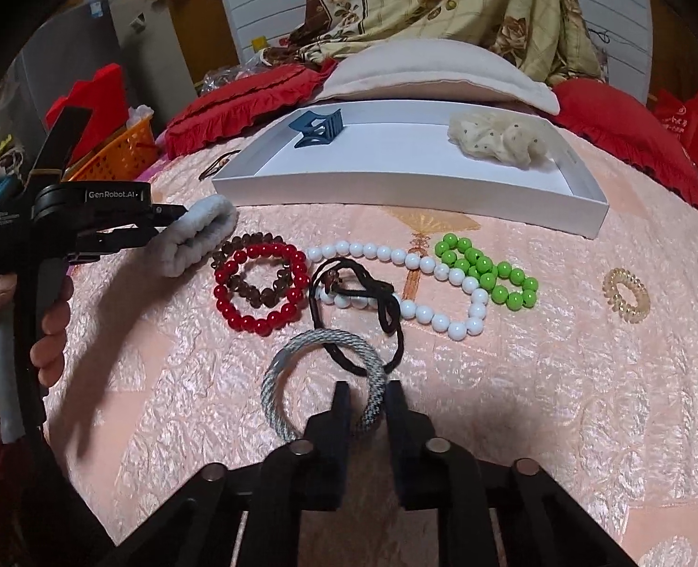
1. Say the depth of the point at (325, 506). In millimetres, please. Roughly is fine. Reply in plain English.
It's roughly 58 millimetres from the lens.
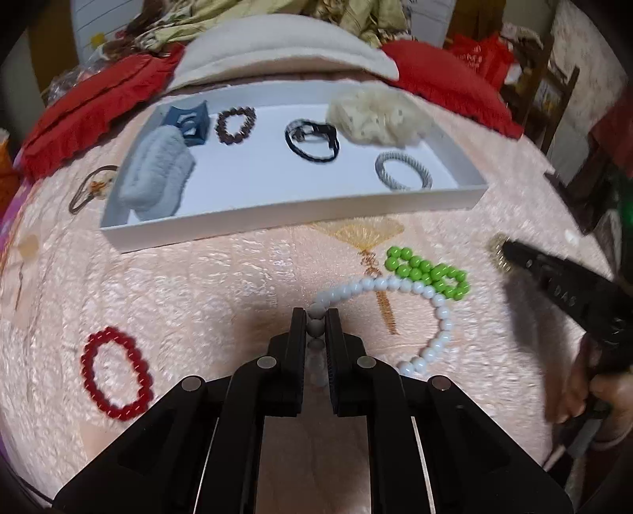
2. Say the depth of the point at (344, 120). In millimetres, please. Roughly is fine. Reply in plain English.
It's roughly 222 millimetres from the lens.
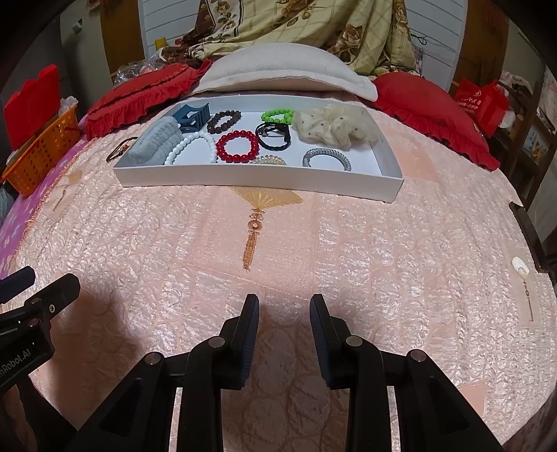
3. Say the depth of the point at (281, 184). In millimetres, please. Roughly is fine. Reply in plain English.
It's roughly 204 millimetres from the lens.
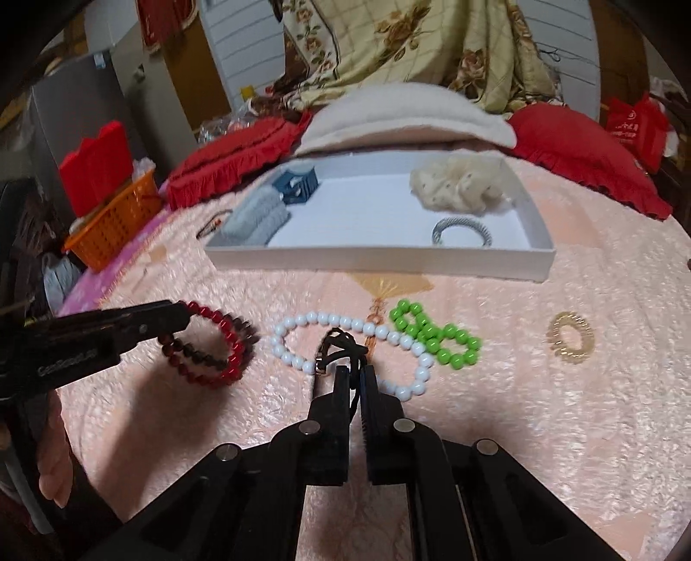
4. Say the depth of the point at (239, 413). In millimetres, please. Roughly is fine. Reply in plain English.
It's roughly 163 millimetres from the lens.
